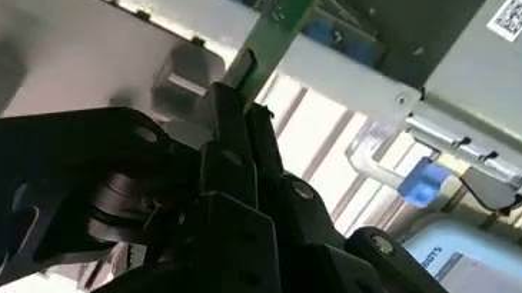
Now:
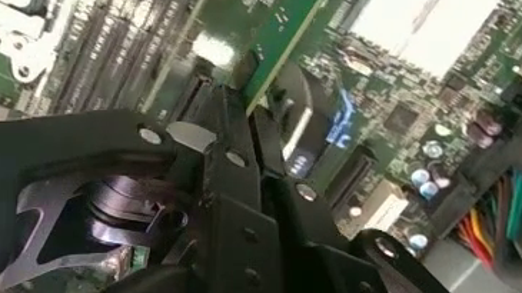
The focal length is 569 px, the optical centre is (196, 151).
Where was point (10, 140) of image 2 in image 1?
on the gripper
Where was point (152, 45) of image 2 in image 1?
out of view
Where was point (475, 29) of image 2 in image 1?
out of view
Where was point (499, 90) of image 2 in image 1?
out of view
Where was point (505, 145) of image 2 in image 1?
out of view
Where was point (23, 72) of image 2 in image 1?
out of view
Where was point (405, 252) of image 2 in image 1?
on the gripper
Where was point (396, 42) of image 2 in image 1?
out of view
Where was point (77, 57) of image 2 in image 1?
out of view
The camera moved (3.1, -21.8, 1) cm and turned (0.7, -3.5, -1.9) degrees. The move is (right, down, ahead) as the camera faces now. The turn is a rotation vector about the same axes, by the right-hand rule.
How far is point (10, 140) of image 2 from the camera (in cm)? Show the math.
Match in image 1: it moves with the camera, so can't triangulate
Depth by eye ≈ 9.4 cm
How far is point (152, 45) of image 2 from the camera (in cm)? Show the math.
Match in image 1: out of view, so can't triangulate
Depth by eye ≈ 23.2 cm
